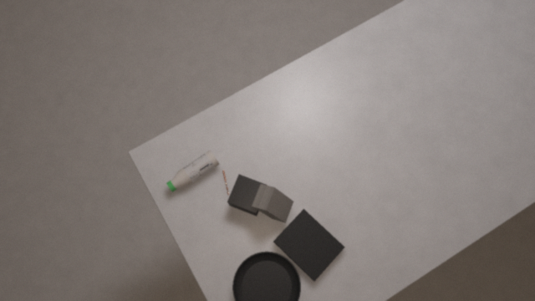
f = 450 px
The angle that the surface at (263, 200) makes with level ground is 32°.
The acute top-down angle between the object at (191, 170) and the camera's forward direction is 55°.
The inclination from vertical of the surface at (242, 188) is 90°.
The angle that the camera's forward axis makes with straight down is 16°.
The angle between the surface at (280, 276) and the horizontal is 0°.
